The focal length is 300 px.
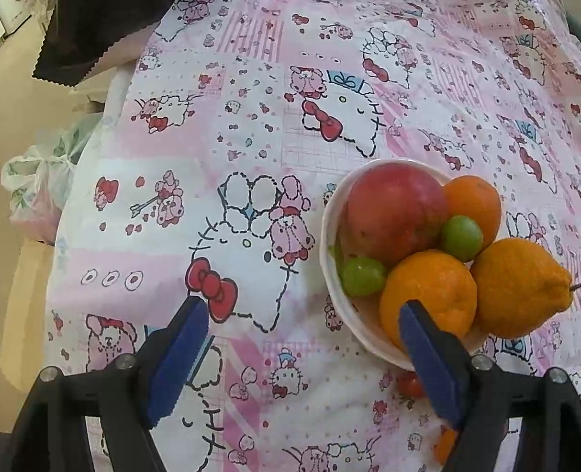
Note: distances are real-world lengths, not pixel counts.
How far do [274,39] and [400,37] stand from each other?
0.23 metres

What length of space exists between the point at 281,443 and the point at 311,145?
0.27 meters

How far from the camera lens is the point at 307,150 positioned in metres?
0.28

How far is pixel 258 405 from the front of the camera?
19.0 cm

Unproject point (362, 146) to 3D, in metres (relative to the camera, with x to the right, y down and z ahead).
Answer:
(0.076, -0.095, 0.295)

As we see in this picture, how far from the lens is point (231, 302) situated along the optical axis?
0.686 ft

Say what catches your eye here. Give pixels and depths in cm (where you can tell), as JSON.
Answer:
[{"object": "white bowl", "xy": [329, 224], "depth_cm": 23.4}, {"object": "big red fruit", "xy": [393, 209], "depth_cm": 19.3}, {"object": "pear-shaped orange citrus", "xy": [518, 288], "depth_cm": 16.8}, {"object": "plastic bag", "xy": [37, 185]}]

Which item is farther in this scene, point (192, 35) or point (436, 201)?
point (192, 35)

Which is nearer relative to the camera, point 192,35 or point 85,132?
point 192,35

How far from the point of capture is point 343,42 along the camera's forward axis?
0.36 meters

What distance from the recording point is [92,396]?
0.197 feet

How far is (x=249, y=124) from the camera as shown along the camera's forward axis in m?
0.28

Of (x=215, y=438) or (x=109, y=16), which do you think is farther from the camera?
(x=109, y=16)

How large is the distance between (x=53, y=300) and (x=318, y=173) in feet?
0.86

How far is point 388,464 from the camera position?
0.18 metres

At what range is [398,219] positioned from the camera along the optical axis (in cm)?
19.3

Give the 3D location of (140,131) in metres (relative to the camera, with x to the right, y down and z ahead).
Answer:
(-0.154, -0.105, 0.261)

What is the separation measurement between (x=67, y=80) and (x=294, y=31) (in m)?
0.35
